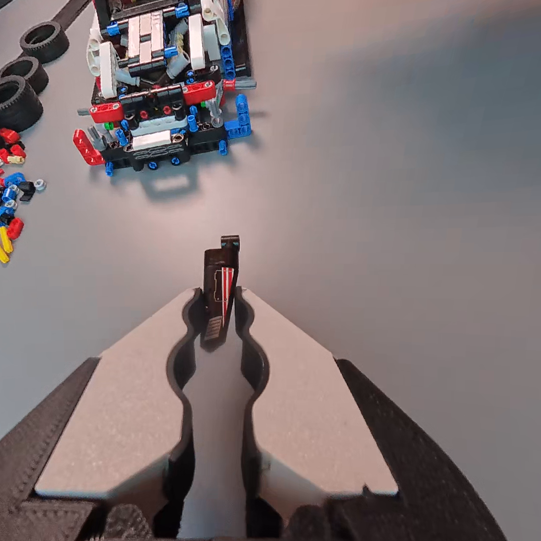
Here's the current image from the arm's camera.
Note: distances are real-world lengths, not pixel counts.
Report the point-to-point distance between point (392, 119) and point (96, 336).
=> 22.3 centimeters
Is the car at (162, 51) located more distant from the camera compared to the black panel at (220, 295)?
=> yes
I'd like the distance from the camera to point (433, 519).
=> 5.9 centimeters
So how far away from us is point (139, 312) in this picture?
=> 19.1 centimeters
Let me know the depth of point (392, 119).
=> 25.4 centimeters
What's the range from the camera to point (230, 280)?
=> 15.3 centimeters
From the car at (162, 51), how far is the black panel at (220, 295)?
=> 17.9 centimeters
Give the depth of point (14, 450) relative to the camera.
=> 5.9 centimeters
